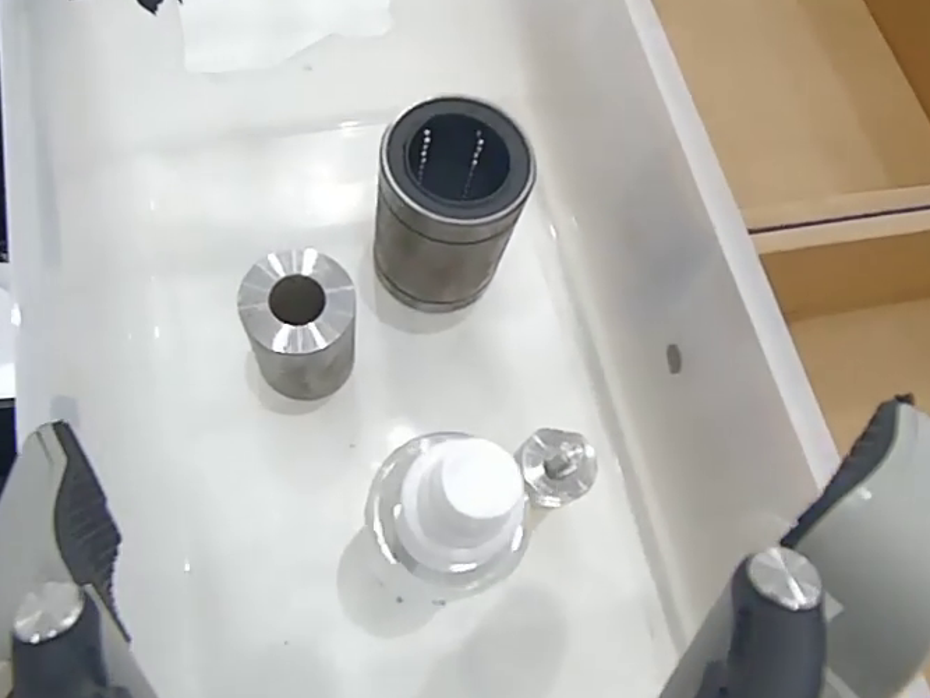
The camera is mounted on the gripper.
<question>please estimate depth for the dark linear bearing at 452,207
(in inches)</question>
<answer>8.3 inches</answer>
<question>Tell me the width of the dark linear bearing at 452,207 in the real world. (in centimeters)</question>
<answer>4.7 centimeters</answer>
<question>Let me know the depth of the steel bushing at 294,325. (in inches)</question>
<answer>9.1 inches</answer>
